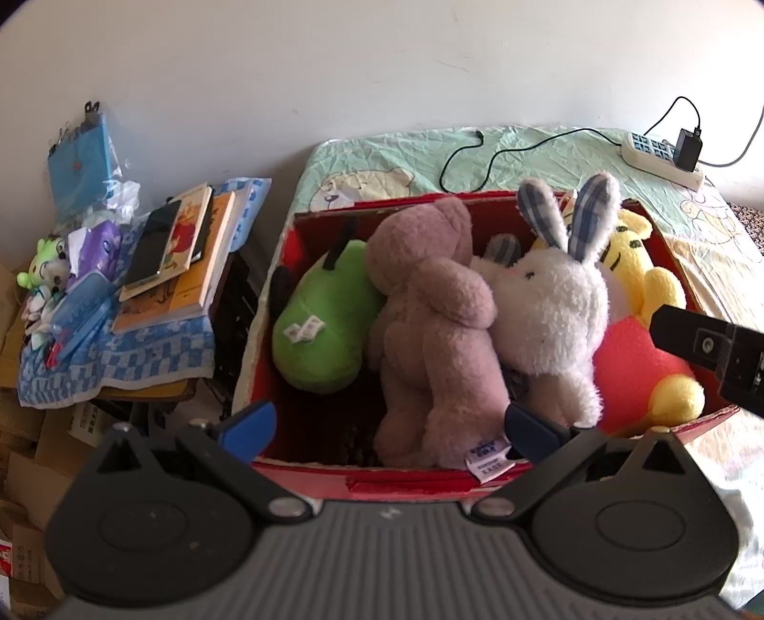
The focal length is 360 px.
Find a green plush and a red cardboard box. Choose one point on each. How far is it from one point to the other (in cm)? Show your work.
Green plush: at (335, 291), depth ≈ 21.5 cm
Red cardboard box: at (311, 422), depth ≈ 24.0 cm
Offset in the image plane ≈ 9.3 cm
Depth offset = 24.0 − 21.5 = 2.5 cm
Total distance = √(offset in the image plane² + depth offset²) = √(9.3² + 2.5²) = 9.6 cm
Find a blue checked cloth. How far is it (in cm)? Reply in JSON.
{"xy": [171, 352], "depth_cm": 38.4}
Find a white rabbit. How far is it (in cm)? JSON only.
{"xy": [547, 332], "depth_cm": 16.0}
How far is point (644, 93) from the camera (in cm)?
47.5
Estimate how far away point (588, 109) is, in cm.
53.4
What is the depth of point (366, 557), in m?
0.05
